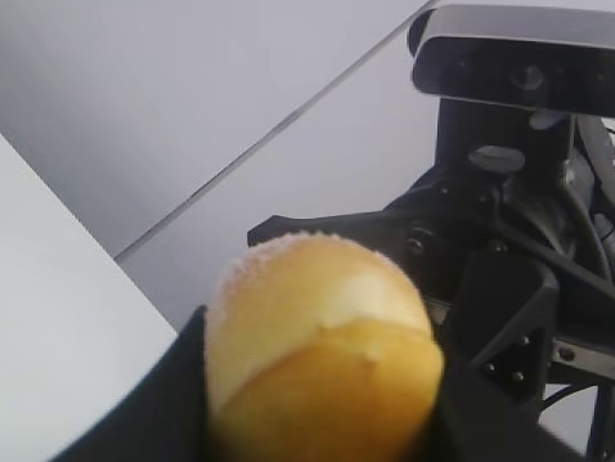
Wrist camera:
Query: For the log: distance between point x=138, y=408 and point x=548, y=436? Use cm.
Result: 5.2
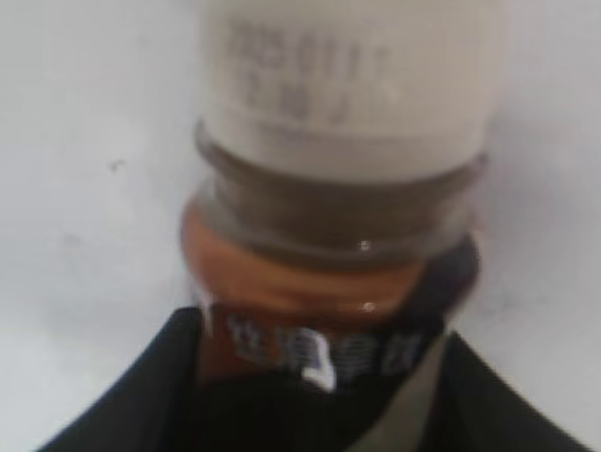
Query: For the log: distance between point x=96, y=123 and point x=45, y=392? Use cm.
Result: 6.5
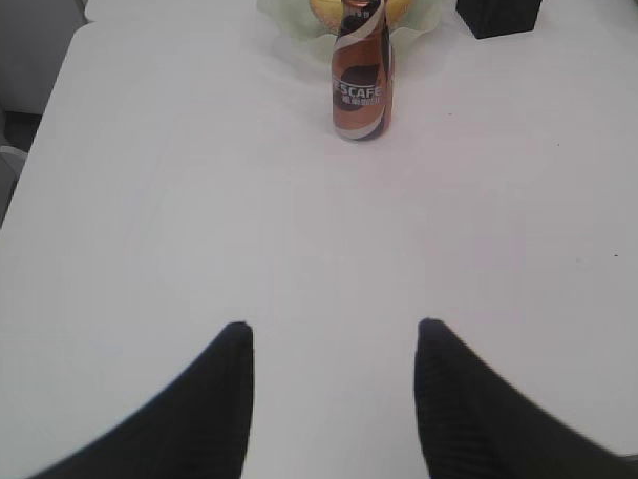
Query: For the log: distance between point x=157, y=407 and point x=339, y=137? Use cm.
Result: 45.0
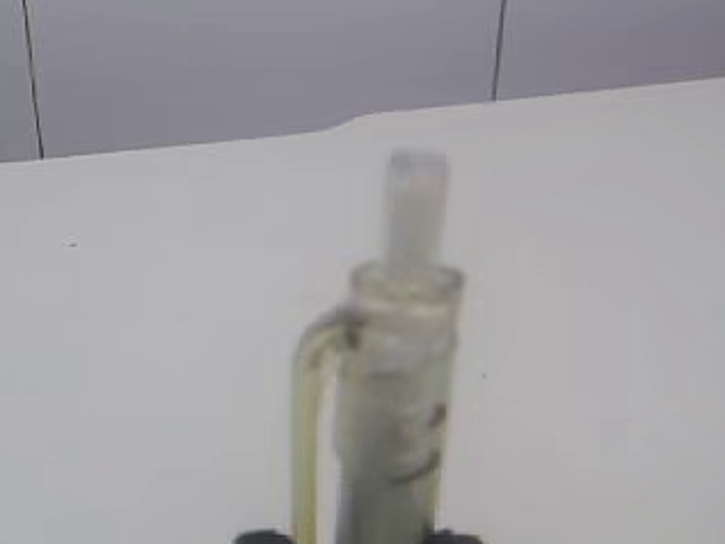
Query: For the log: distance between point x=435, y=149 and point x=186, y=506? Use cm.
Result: 38.2
